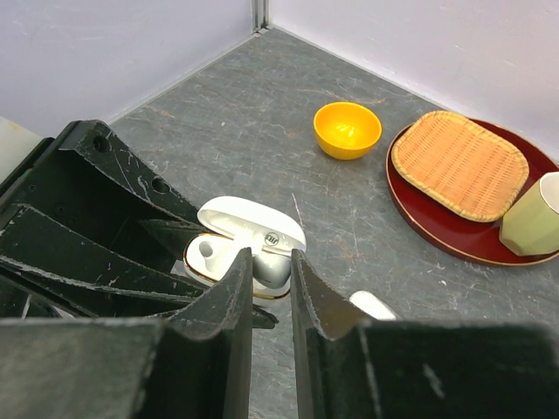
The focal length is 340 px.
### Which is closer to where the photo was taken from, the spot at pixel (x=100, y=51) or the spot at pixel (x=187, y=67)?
Closer: the spot at pixel (x=100, y=51)

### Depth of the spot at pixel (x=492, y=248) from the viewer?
I'd estimate 50.0 centimeters.

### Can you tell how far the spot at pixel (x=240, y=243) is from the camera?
About 16.5 centimeters.

